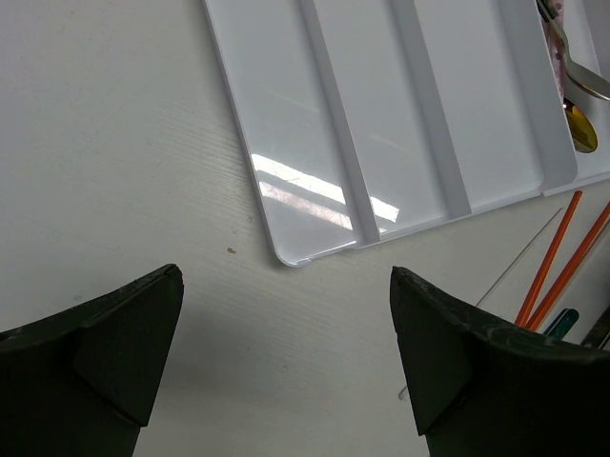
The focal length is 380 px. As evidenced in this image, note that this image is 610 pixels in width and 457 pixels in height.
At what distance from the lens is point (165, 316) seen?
0.431ft

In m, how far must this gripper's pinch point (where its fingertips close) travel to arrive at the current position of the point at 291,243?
0.157

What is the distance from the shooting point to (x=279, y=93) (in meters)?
0.307

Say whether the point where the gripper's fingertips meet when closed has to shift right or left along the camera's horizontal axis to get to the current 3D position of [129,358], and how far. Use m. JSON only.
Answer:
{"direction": "left", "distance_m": 0.042}

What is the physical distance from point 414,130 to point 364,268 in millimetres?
126

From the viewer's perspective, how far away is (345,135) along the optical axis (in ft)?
1.010

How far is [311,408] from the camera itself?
1.007ft

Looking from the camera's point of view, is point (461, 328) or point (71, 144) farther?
point (71, 144)

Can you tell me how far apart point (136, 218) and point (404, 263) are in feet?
0.731

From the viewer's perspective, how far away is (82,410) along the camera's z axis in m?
0.082

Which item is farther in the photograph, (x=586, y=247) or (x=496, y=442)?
(x=586, y=247)

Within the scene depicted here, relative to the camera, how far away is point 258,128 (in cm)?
30.4

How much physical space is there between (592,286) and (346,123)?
284mm

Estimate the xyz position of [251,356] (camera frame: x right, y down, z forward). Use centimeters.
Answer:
(-3.8, 10.0, 30.0)

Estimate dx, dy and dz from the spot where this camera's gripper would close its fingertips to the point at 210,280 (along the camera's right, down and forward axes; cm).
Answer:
(-6.4, 2.2, 14.7)

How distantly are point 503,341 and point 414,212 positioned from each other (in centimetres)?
25.8

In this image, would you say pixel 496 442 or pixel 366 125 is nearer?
pixel 496 442

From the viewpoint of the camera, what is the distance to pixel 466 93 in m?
0.333

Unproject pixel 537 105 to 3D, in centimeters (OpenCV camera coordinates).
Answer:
(21.4, -11.4, 33.1)

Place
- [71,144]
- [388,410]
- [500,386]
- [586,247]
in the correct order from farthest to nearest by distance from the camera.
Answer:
[586,247] → [388,410] → [71,144] → [500,386]

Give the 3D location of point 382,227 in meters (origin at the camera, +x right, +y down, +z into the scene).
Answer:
(0.072, -0.004, 0.318)

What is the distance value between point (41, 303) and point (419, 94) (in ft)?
1.140

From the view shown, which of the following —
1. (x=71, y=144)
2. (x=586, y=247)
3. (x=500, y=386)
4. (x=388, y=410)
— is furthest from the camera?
(x=586, y=247)

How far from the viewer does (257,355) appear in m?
0.301

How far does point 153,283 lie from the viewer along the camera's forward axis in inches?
4.75

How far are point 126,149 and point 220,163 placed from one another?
7.3cm

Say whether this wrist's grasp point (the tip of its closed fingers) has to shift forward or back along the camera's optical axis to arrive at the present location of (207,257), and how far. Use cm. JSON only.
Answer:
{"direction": "forward", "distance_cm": 14.7}
